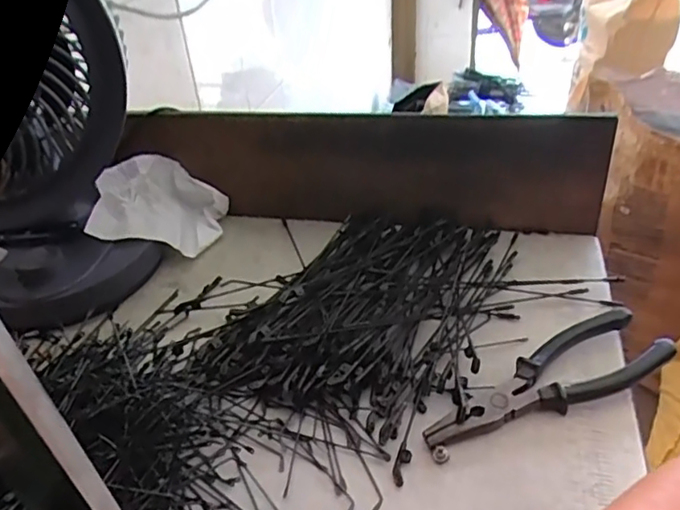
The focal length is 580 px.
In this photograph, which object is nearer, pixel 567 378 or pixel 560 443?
pixel 560 443

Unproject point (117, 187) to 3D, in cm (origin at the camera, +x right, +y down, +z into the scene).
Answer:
(-21.3, -6.5, 56.0)

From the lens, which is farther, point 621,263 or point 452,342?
point 621,263

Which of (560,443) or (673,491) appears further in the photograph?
(560,443)

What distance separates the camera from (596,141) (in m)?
0.50

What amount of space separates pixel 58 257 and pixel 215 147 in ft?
0.59

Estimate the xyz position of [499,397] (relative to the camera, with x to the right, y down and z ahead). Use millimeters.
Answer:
(104, 93, 381)

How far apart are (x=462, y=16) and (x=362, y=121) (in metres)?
1.86

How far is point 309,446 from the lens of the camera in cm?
37.7

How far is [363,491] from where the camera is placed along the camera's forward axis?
0.35 meters

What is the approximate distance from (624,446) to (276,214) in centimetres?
38.5

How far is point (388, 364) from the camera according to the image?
0.41 m

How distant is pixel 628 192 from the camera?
1028 millimetres

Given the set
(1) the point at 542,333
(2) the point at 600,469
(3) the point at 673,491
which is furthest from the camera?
(1) the point at 542,333

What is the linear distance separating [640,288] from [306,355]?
95.0 centimetres

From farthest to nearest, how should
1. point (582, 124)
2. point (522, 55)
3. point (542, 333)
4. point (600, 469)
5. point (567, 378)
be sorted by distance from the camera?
point (522, 55) > point (582, 124) > point (542, 333) > point (567, 378) > point (600, 469)

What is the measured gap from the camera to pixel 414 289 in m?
0.47

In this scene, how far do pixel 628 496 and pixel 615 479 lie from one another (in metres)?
0.09

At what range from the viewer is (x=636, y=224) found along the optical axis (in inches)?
42.02

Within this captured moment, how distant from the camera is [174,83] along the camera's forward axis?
919 mm

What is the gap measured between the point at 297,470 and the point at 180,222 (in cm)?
28.9

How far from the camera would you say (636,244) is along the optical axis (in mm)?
1095

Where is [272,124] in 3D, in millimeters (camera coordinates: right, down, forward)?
(-63, -122, 545)
